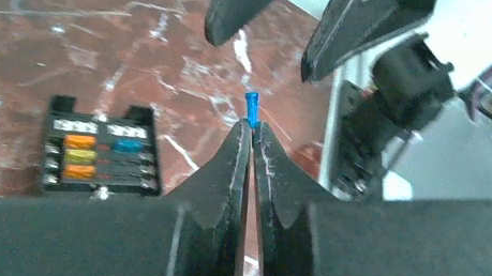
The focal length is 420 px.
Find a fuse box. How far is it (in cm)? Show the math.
Pixel: (100, 149)
Edges: (42, 142), (157, 151)
Size in pixels = √((157 - 42)² + (151 - 142)²) = 115 px
Actual size ≈ 8.5 cm
Depth = focal length · actual size / size in pixels = 420 · 8.5 / 115 = 31.0 cm
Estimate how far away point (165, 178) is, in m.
0.359
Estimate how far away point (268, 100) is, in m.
0.503
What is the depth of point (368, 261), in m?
0.031
